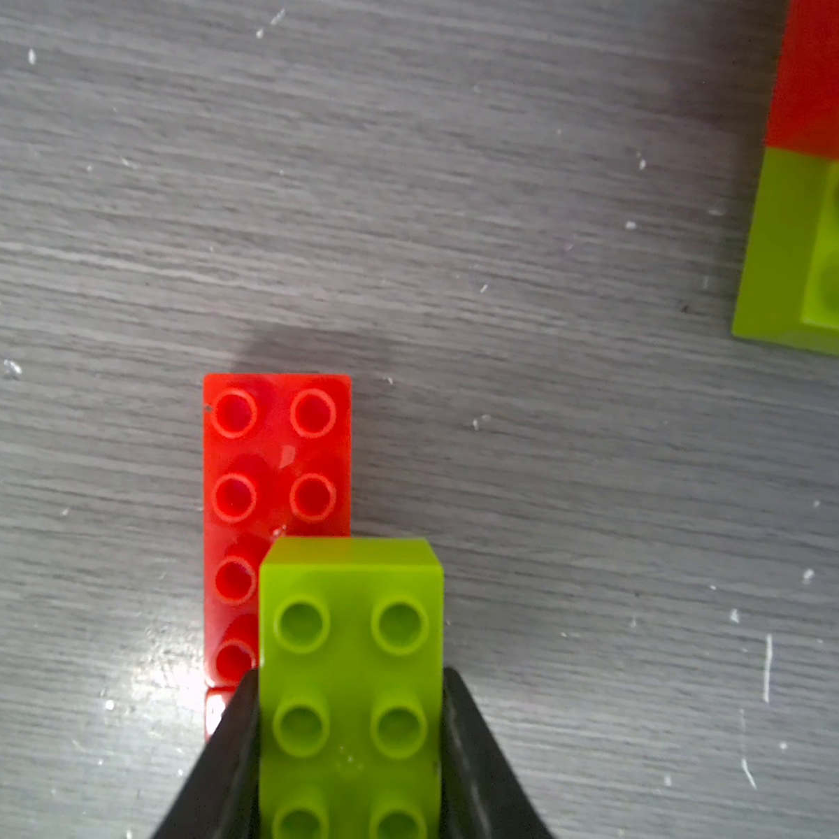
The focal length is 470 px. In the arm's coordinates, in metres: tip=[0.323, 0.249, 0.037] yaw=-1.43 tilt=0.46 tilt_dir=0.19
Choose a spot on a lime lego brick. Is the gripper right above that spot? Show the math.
Lime lego brick: pixel (353, 596)
Going straight down, the gripper lands at: (357, 690)
Gap right in the picture ≈ 0.000 m
Gap up in the picture ≈ 0.025 m
Picture right, in the arm's axes = (cos(yaw), sin(yaw)) = (cos(-1.43), sin(-1.43)) = (0.140, -0.990)
Picture up, in the arm's axes = (-sin(yaw), cos(yaw)) = (0.990, 0.140)
Move = gap right × picture right + gap up × picture up = 0.000 × (0.140, -0.990) + 0.025 × (0.990, 0.140) = (0.025, 0.004) m
Goal = tip + move = (0.323, 0.249) + (0.025, 0.004) = (0.348, 0.253) m
Length of the move = √(0.025² + 0.004²) = 0.025 m
Lined up (within 0.02 m)? 0.025 ≥ 0.02, so no
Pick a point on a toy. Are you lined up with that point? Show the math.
Toy: pixel (274, 421)
Going straight down, the gripper lands at: (357, 690)
Gap right in the picture ≈ -0.018 m
Gap up in the picture ≈ 0.051 m
Picture right, in the arm's axes = (cos(yaw), sin(yaw)) = (cos(-1.43), sin(-1.43)) = (0.140, -0.990)
Picture up, in the arm's axes = (-sin(yaw), cos(yaw)) = (0.990, 0.140)
Move = gap right × picture right + gap up × picture up = -0.018 × (0.140, -0.990) + 0.051 × (0.990, 0.140) = (0.048, 0.025) m
Goal = tip + move = (0.323, 0.249) + (0.048, 0.025) = (0.371, 0.274) m
Length of the move = √(0.048² + 0.025²) = 0.054 m
Lined up (within 0.02 m)? 0.054 ≥ 0.02, so no
